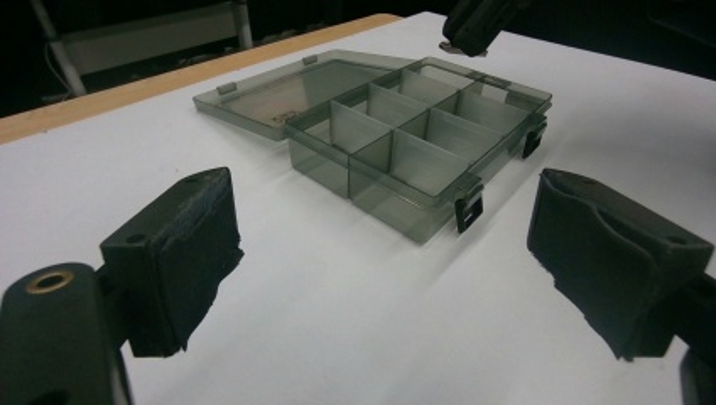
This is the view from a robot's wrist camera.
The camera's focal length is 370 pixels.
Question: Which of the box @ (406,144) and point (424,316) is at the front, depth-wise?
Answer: Point (424,316).

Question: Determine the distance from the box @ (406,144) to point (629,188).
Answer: 186 millimetres.

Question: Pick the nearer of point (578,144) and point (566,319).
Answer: Point (566,319).

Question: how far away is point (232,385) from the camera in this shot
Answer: 167 millimetres.

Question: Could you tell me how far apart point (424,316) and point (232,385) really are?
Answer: 101 millimetres.

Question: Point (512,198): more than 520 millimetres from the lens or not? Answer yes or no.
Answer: No.

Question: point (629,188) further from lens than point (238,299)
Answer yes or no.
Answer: Yes.

